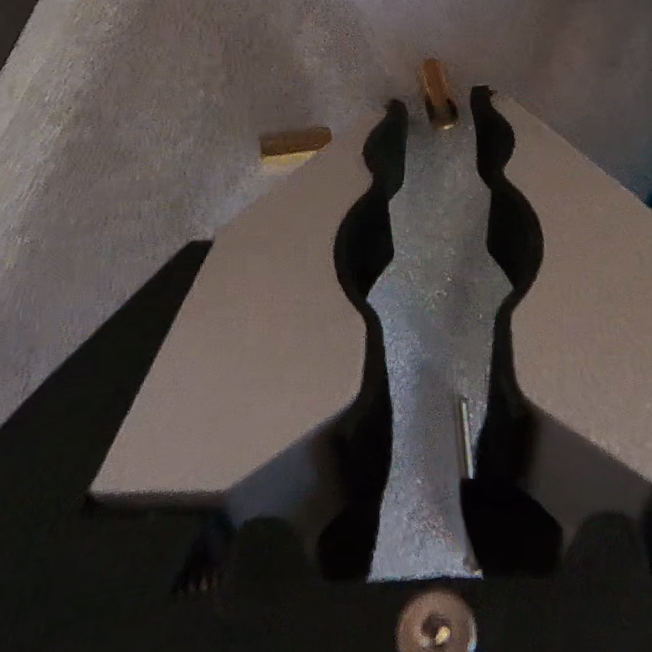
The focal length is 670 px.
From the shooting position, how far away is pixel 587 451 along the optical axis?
68 millimetres

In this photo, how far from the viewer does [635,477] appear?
0.215 ft

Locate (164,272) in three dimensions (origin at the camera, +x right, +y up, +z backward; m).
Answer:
(-0.021, 0.008, -0.096)

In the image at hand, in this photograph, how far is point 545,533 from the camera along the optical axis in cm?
16.3

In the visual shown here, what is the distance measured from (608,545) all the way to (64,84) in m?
0.135

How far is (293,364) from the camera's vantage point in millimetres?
82

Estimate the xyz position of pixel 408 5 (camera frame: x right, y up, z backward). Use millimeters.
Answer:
(18, 72, -141)

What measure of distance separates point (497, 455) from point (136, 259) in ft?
0.297

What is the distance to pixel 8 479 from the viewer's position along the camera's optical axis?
0.252 ft

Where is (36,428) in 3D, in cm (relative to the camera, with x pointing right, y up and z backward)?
(-2.9, -0.9, -8.1)

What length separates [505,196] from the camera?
0.325 ft

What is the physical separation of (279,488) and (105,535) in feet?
0.050

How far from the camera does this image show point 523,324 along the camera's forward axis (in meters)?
0.081

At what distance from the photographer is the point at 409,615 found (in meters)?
0.058

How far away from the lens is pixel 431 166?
0.148m
